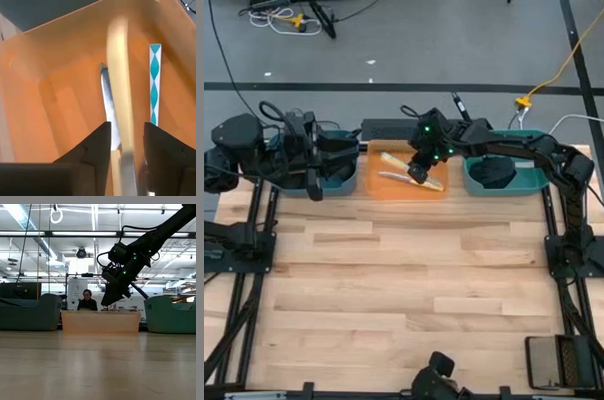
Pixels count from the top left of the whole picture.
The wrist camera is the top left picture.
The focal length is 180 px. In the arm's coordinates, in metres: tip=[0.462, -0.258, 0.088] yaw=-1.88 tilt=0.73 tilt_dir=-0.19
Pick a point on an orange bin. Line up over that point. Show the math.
Orange bin: pixel (50, 87)
Where the gripper would land: (131, 143)
Offset right in the picture ≈ -0.102 m
Offset up in the picture ≈ 0.072 m
Picture right, in the arm's axes = (cos(yaw), sin(yaw)) = (cos(-1.88), sin(-1.88)) = (-0.304, -0.953)
Picture up, in the arm's axes = (-sin(yaw), cos(yaw)) = (0.953, -0.304)
Move = offset right · picture right + offset up · picture up = -0.102 · (-0.304, -0.953) + 0.072 · (0.953, -0.304) = (0.100, 0.075) m
Goal = tip + move = (0.462, -0.258) + (0.100, 0.075) = (0.562, -0.183) m
Length of the move = √(0.100² + 0.075²) = 0.125 m
Lined up to begin with (within 0.02 m)? 0.125 ≥ 0.02, so no
